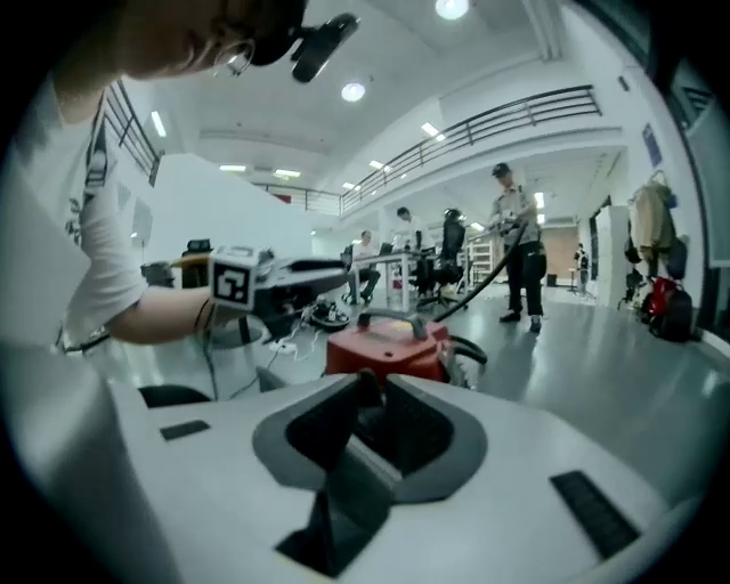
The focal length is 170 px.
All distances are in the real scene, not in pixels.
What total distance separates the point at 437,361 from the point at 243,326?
1.662 m

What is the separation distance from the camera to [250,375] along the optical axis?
0.839 meters

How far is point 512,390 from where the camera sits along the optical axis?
0.594m

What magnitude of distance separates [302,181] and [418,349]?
10.699m

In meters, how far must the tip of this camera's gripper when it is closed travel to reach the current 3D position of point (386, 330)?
0.222

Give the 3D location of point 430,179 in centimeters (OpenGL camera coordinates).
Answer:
(132.6, 246.9, -335.5)

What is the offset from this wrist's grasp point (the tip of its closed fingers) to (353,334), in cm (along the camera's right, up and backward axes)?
(-2.6, -2.8, -19.5)

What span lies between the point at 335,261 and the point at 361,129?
706.2cm

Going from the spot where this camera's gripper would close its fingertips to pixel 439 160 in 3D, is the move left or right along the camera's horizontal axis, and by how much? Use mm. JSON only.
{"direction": "right", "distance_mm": 1455}

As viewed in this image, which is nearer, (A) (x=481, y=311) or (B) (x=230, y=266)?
(B) (x=230, y=266)

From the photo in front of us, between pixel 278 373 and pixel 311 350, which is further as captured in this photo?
pixel 311 350

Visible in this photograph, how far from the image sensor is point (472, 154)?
2442 millimetres

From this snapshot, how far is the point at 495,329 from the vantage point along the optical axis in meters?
1.340

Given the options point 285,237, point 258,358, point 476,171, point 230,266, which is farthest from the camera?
point 285,237

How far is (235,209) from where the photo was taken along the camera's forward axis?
3018 millimetres

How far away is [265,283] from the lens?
220mm

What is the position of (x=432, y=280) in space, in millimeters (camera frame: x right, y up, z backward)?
(781, 124, -2107)

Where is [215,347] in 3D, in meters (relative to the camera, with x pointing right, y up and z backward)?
(-1.355, -0.499, -1.146)

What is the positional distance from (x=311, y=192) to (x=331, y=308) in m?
6.186

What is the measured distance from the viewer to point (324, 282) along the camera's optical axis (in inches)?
9.75

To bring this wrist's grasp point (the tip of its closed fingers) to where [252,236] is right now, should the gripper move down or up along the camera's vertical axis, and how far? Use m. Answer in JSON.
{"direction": "up", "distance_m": 1.260}

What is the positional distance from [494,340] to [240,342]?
6.985 feet

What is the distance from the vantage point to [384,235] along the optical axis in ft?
15.698

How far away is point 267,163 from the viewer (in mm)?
6291

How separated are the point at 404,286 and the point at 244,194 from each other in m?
4.079

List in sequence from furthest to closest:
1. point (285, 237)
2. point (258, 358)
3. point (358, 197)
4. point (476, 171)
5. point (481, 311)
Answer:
1. point (358, 197)
2. point (285, 237)
3. point (476, 171)
4. point (481, 311)
5. point (258, 358)

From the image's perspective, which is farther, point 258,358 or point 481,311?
point 481,311
